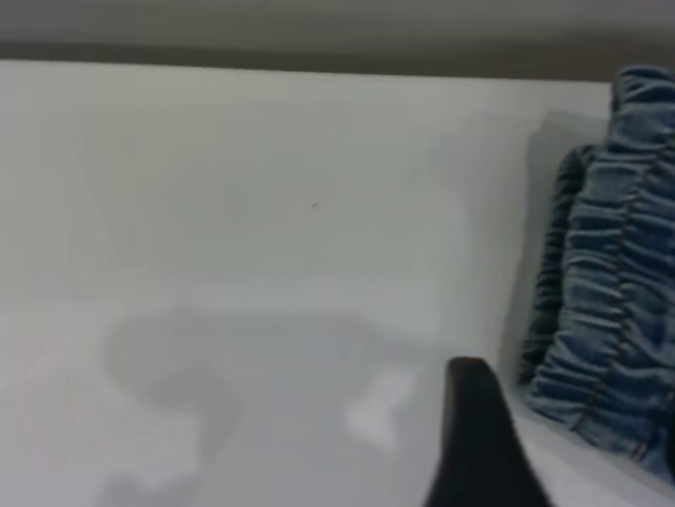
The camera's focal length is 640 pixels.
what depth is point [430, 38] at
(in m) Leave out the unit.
0.290
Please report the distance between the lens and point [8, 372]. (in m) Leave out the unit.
0.206
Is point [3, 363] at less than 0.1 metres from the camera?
no
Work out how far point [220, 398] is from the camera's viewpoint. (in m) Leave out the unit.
0.214
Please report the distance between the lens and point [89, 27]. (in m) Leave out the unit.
0.261
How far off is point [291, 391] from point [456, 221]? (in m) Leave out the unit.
0.089
